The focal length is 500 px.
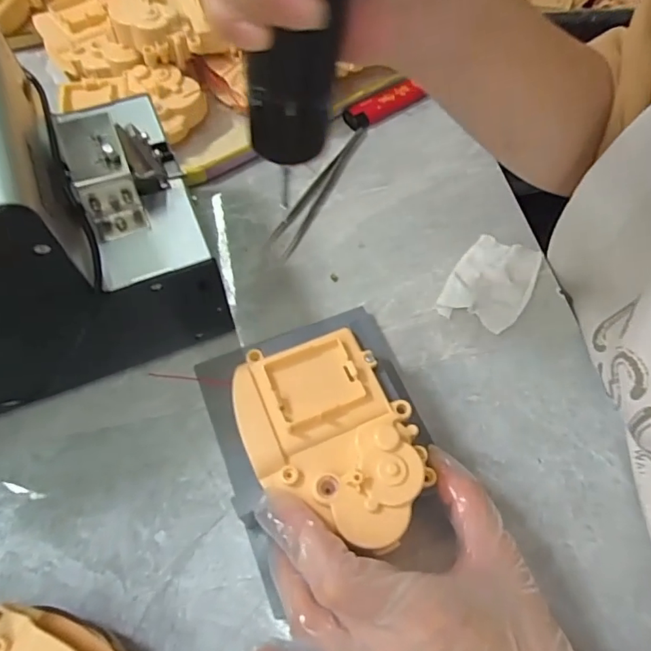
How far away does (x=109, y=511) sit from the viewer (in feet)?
0.865

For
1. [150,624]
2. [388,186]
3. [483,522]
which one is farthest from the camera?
[388,186]

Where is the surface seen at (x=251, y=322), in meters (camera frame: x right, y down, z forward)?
(-0.046, -0.002, 0.310)

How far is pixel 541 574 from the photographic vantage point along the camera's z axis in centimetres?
25.6

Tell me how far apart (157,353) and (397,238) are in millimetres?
175

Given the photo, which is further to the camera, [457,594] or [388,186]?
[388,186]

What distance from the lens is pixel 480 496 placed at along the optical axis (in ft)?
0.746

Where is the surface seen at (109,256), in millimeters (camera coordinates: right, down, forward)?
(-103, -33, 239)

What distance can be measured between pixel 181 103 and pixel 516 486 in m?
0.325

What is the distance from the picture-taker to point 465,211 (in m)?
0.361

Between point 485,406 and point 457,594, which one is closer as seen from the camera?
point 457,594

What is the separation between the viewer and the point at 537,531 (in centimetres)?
26.5

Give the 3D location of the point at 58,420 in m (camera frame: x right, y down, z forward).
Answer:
(-0.151, 0.054, 0.284)

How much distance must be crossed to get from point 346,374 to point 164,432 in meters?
0.116

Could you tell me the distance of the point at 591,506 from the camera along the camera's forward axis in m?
0.272

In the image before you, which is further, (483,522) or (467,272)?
(467,272)

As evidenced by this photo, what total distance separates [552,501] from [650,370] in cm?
8.8

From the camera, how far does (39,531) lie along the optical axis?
0.258 m

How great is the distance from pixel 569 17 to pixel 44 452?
0.700m

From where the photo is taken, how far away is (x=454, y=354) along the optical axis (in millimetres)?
311

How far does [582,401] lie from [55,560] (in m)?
0.300

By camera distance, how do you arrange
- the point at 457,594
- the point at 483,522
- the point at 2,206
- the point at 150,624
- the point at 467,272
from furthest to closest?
the point at 467,272 → the point at 150,624 → the point at 483,522 → the point at 457,594 → the point at 2,206

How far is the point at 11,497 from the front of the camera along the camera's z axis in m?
0.266
